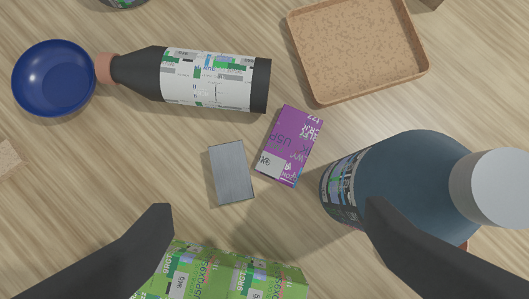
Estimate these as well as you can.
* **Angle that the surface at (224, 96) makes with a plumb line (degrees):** 40
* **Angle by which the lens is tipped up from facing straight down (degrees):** 9
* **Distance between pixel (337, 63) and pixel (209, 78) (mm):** 141
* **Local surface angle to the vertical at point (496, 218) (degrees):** 90
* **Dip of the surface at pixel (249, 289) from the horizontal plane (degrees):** 0
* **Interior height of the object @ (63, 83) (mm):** 19
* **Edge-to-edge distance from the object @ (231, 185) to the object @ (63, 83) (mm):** 126
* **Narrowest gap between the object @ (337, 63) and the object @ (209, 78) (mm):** 32
